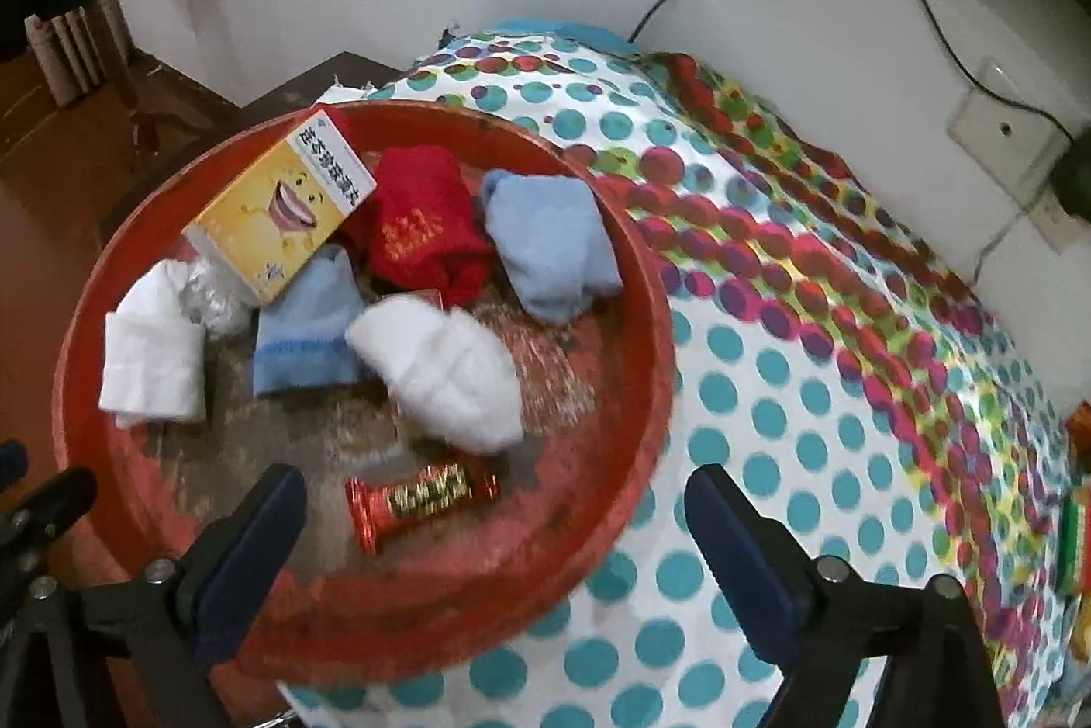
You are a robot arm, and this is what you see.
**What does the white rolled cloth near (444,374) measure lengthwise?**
7.1 centimetres.

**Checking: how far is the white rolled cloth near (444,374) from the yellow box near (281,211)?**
10.8 centimetres.

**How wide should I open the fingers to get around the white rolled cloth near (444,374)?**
4.4 centimetres.

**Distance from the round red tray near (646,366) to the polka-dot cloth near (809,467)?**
12.4 centimetres.

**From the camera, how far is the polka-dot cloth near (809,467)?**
21.8 centimetres.

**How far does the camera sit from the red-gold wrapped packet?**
18.9 centimetres.

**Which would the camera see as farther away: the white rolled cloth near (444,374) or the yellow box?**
The yellow box.

